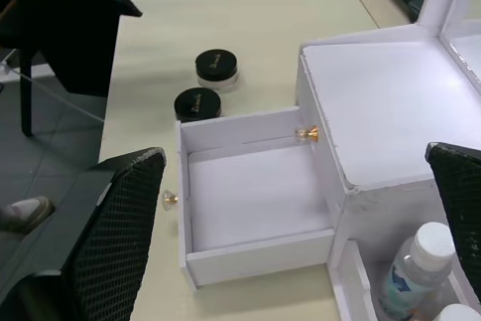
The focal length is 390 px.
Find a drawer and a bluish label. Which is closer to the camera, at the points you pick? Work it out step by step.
Drawer: at (254, 213), depth ≈ 36.3 cm
Bluish label: at (402, 296), depth ≈ 25.4 cm
Compare the depths: 25.4 < 36.3
Answer: bluish label
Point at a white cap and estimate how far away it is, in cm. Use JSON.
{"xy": [432, 249], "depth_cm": 21.9}
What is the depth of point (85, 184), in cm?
6.9
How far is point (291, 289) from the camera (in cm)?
32.1
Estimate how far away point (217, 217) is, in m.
0.360
